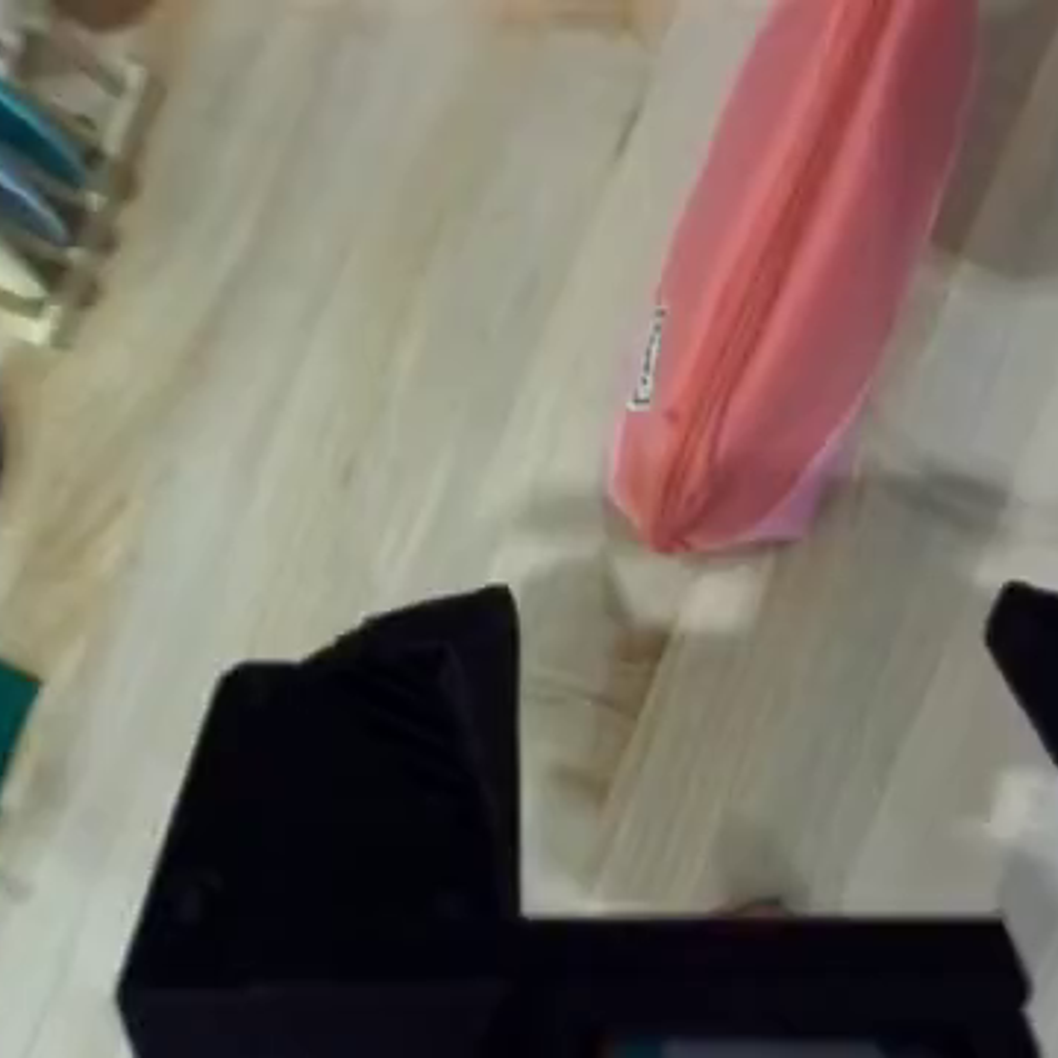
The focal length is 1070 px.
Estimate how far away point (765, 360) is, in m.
0.322
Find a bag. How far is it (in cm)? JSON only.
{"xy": [759, 324], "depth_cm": 32.2}
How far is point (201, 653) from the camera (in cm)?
44.6
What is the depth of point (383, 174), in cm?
44.3
